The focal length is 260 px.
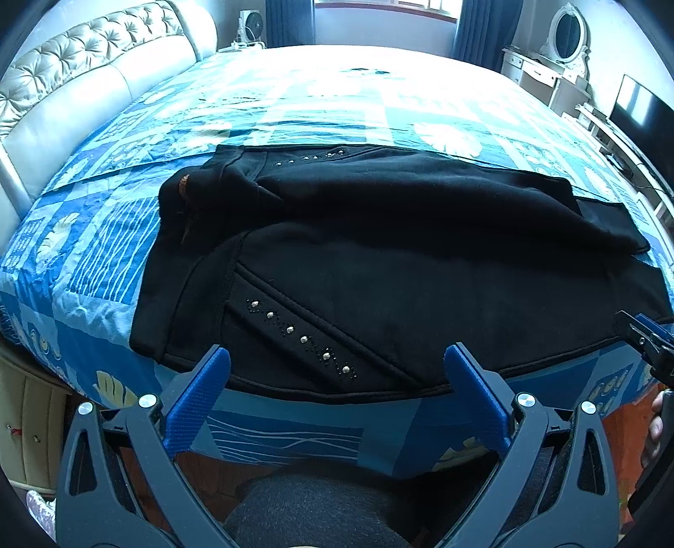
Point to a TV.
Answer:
[645, 114]

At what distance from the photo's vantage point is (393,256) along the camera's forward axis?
0.686ft

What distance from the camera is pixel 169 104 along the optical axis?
21.69 inches

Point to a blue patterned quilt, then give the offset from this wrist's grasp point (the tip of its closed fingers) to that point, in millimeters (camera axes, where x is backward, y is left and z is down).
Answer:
(337, 106), offset (-298, -1, -357)

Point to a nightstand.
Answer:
[30,422]

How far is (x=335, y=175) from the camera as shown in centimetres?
22.9

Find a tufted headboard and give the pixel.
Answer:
(84, 80)

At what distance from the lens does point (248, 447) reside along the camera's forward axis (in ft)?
0.672

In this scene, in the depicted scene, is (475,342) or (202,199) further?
(202,199)

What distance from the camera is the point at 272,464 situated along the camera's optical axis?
0.216 metres

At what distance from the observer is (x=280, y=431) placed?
188 millimetres

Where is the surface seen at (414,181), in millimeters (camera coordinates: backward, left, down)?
(-223, -72, -84)

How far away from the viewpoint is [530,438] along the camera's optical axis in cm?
4.6

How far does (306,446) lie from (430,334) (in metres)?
0.148

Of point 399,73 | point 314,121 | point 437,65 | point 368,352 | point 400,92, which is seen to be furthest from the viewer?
point 437,65

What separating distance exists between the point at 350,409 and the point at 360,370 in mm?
37

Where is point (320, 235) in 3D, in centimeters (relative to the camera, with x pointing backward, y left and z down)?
(-21.5, 1.4, -3.1)

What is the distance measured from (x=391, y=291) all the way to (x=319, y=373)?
0.079 m

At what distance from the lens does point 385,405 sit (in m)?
0.169

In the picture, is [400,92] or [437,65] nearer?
[400,92]

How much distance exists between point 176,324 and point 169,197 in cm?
14.1
